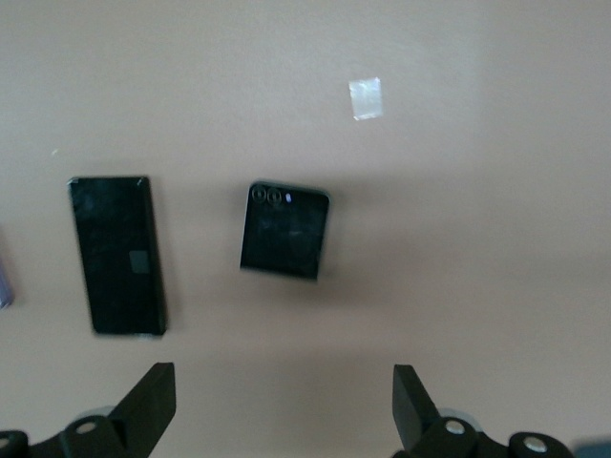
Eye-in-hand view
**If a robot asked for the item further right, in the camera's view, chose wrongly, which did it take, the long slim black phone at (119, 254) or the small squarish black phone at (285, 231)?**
The long slim black phone

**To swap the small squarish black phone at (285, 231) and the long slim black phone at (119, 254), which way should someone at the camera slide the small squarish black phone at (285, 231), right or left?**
Left

